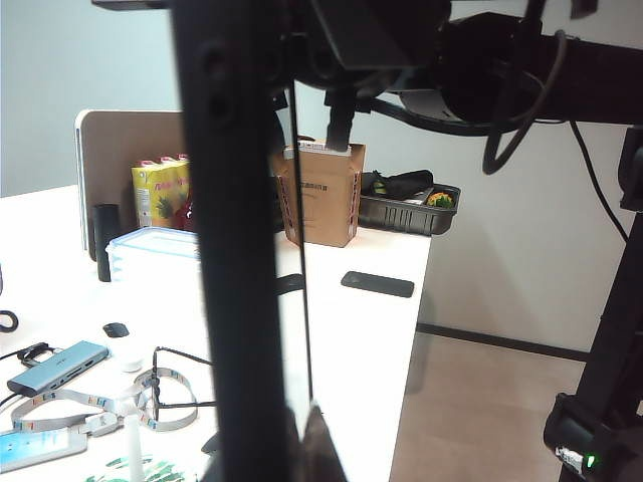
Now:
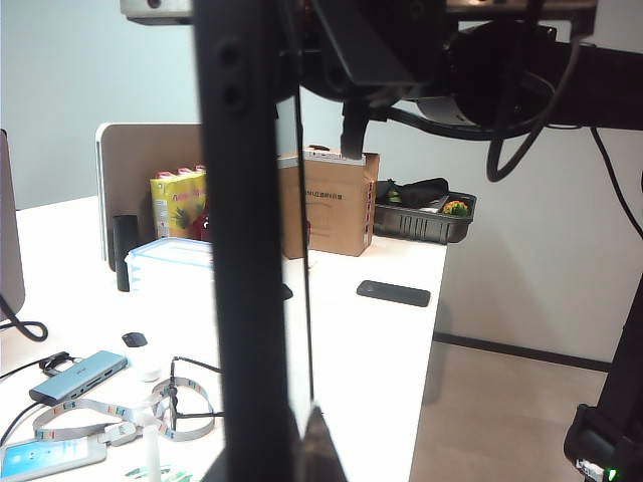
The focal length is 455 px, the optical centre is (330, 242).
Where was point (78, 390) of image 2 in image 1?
[58, 380]
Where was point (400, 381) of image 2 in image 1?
[383, 370]
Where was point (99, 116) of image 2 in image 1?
[79, 104]
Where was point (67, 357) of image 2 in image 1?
[47, 348]
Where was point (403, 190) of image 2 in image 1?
[388, 181]
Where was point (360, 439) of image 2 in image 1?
[343, 428]
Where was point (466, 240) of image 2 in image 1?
[450, 232]
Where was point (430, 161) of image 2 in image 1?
[415, 153]
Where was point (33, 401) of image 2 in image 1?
[11, 392]
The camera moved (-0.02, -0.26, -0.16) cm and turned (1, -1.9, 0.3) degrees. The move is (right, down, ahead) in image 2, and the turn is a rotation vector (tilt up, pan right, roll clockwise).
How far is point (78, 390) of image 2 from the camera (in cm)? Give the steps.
Match in image 1: (58, 380)
Lens distortion: small
Without the rotation = (58, 380) rotated by (-1, 1.9, -0.3) degrees = (77, 387)
Parallax in y = 387 - 390 = -3 px, too small to triangulate
Depth ≈ 62.0 cm
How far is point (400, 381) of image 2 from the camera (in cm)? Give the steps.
Match in image 1: (383, 370)
Lens distortion: small
Without the rotation = (383, 370) rotated by (-1, 1.9, -0.3) degrees = (399, 379)
Parallax in y = 379 - 381 = -2 px, too small to triangulate
Depth ≈ 71.6 cm
